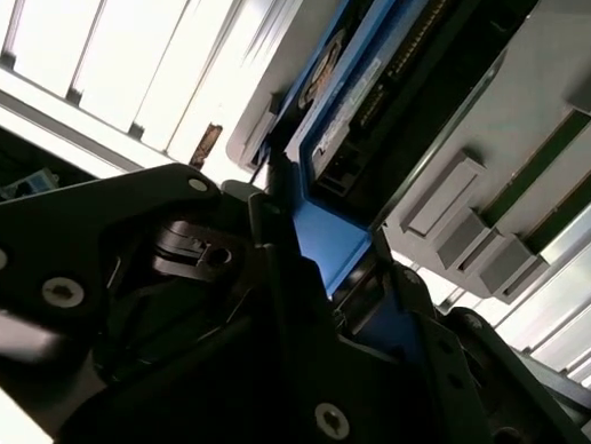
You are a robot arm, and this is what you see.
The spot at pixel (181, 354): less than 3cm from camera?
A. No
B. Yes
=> A. No
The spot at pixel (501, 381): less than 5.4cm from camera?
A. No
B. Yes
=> A. No
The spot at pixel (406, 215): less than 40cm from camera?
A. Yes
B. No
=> A. Yes
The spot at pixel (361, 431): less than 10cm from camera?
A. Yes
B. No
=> A. Yes
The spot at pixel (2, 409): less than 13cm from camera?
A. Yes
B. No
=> A. Yes
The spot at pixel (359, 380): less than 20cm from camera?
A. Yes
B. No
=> A. Yes
